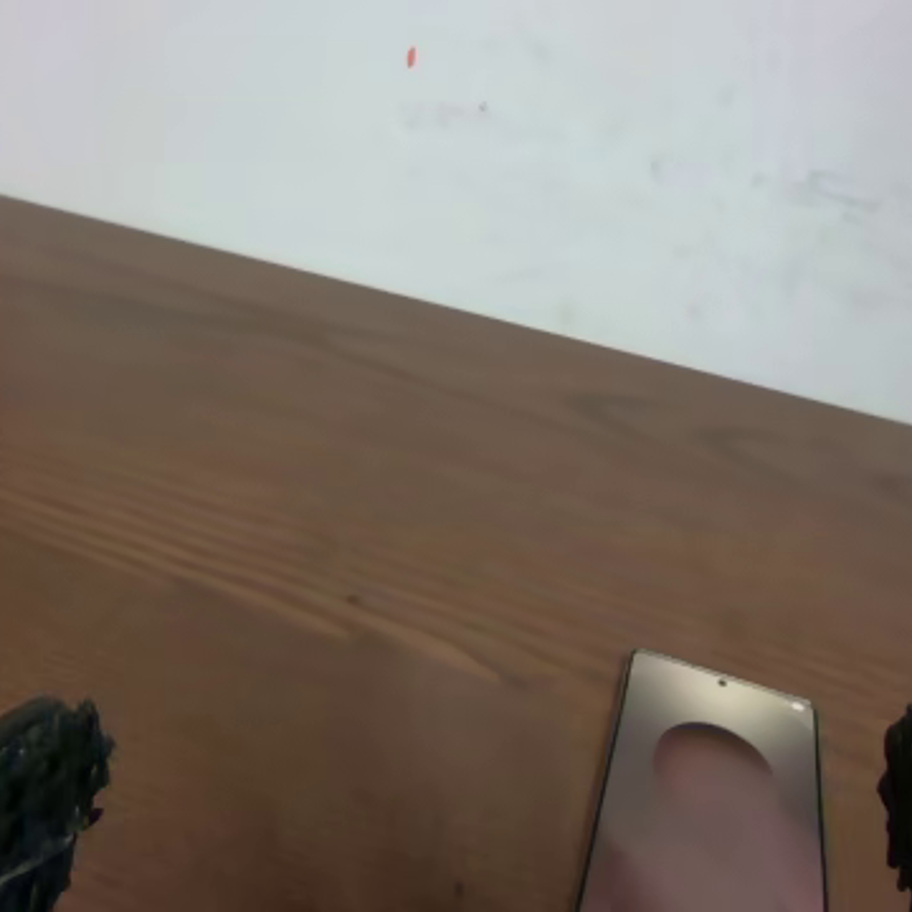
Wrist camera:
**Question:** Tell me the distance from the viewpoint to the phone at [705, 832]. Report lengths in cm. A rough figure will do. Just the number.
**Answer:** 28

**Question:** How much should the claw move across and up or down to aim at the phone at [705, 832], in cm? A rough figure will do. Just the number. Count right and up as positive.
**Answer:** [+7, -17]

